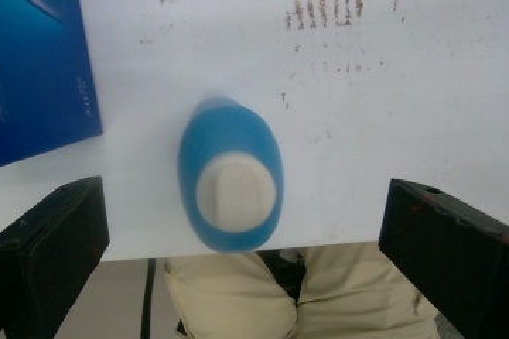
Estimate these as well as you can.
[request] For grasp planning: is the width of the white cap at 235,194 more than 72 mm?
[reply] nope
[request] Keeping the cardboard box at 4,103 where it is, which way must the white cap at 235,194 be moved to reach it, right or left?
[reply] left
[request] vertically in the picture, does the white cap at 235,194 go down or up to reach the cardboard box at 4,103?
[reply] up
